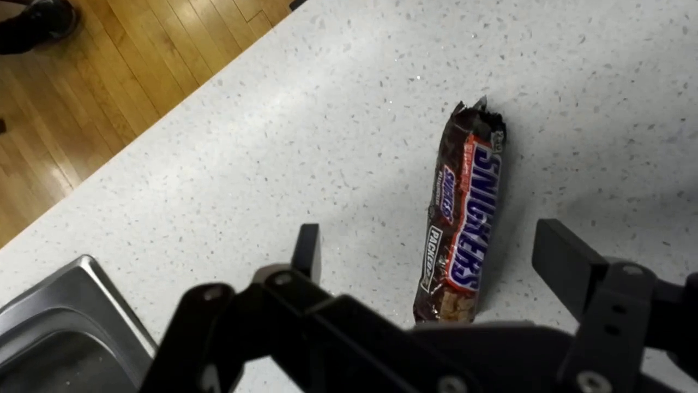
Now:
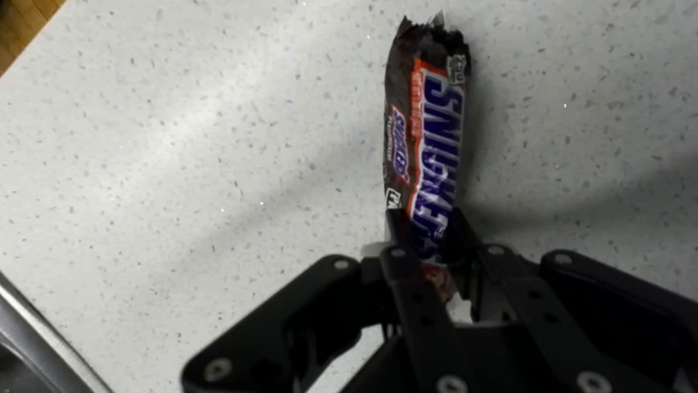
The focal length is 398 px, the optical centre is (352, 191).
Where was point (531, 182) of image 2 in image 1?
hidden
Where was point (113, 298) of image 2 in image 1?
hidden
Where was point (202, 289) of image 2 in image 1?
hidden
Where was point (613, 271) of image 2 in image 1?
on the gripper
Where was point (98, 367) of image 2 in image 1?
hidden
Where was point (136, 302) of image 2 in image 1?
hidden
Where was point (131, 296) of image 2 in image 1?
hidden
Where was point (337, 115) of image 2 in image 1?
[395, 162]
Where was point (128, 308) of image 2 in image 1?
hidden
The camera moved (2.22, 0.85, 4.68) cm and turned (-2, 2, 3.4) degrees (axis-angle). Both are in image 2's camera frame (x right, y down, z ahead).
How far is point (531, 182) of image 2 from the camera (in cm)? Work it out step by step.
Same point in image 1: hidden, so can't triangulate
Depth by eye: about 17.4 cm
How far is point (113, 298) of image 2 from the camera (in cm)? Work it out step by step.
Same point in image 1: hidden, so can't triangulate
Depth by eye: about 23.7 cm
